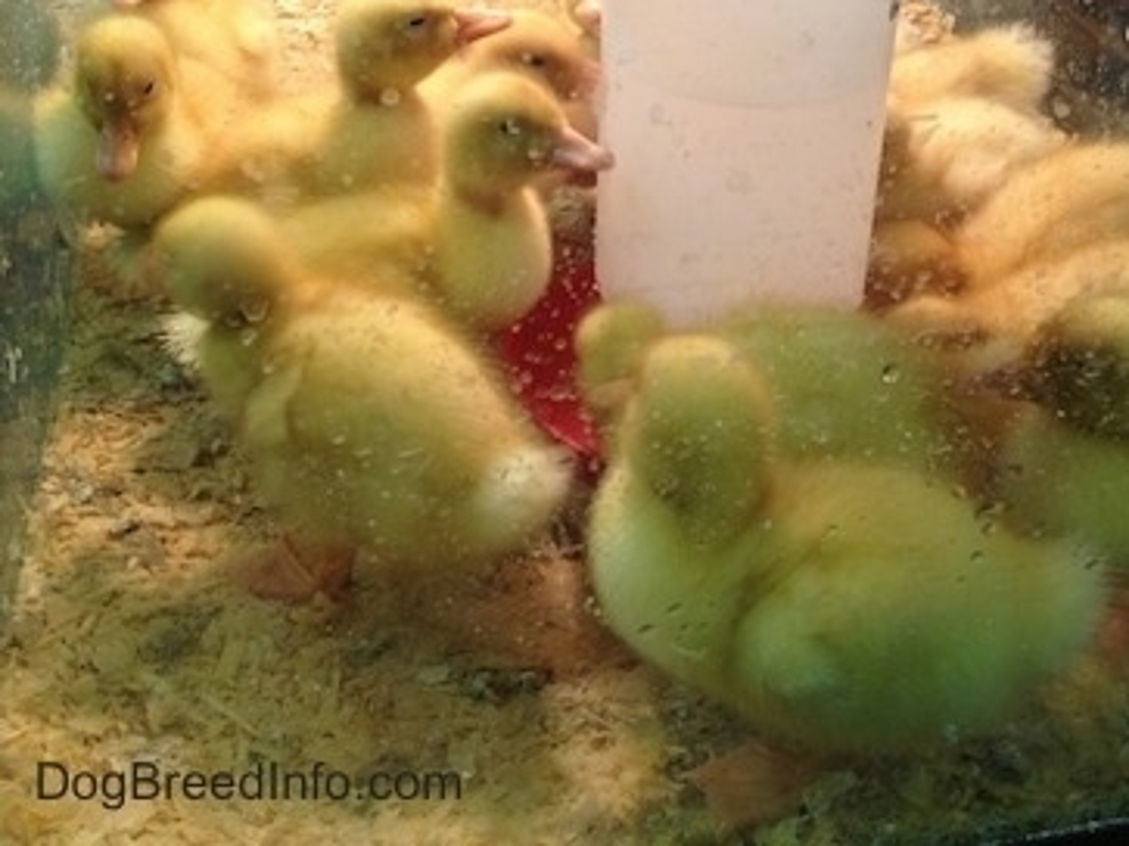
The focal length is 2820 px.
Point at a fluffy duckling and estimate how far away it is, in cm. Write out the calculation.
Position in the image: (819, 573)
Opposite edges: (608, 468), (1043, 679)
Span in the image = √((1043 − 608)² + (679 − 468)²) = 483 px
Physical span ≈ 13.1 cm
Depth = focal length × physical span ÷ span in the image = 2820 × 13.1 ÷ 483 = 76.5 cm
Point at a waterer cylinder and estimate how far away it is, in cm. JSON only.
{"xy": [748, 51], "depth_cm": 91.4}
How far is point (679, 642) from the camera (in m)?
0.77
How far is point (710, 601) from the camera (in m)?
0.77
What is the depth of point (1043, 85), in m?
1.00
